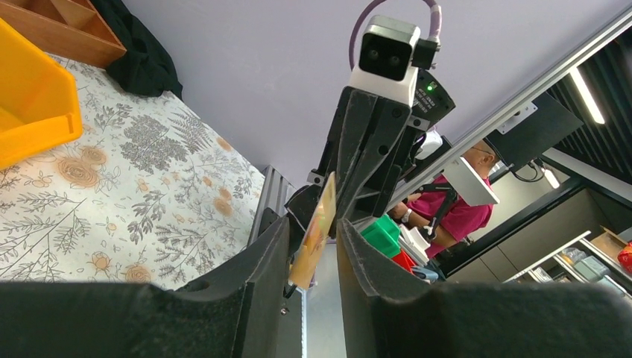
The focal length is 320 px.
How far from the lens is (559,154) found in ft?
13.369

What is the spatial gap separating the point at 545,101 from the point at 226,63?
88.5cm

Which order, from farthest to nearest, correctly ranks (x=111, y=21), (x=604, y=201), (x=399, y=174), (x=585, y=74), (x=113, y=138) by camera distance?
(x=604, y=201)
(x=585, y=74)
(x=111, y=21)
(x=113, y=138)
(x=399, y=174)

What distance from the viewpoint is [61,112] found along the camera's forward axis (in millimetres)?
341

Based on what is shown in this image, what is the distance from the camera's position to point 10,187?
0.950 ft

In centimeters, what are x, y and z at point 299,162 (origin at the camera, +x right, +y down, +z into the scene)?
(-4.9, -5.4, 85.0)

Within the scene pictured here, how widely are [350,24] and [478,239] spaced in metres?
3.991

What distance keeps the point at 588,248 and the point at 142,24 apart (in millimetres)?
4513

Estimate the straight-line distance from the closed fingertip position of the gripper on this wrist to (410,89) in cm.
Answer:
18.2

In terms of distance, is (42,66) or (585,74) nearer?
(42,66)

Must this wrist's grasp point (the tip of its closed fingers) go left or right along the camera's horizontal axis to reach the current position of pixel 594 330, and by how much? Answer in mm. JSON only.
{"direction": "right", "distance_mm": 29}

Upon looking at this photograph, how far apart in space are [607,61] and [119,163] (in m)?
4.029

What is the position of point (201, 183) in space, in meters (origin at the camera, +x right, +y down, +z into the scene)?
(-0.196, 0.002, 0.539)

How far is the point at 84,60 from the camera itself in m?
0.503

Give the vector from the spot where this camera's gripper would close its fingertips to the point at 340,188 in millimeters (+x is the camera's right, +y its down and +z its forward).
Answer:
(19, -14, 84)

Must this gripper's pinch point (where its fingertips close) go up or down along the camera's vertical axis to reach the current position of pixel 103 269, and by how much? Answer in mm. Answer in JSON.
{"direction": "down", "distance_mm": 65}

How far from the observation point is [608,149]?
136.05 inches

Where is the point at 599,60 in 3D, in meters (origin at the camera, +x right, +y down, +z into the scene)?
(2.652, -1.150, 2.980)

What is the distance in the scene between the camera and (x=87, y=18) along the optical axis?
543 millimetres

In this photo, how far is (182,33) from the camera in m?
0.701

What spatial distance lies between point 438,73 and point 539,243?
3.867m

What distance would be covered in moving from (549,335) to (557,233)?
15.112ft

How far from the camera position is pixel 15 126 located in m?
0.332

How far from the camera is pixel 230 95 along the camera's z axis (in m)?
0.763

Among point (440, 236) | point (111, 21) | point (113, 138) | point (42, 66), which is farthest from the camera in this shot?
point (440, 236)

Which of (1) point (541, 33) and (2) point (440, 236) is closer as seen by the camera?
(1) point (541, 33)

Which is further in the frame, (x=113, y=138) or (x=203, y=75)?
(x=203, y=75)
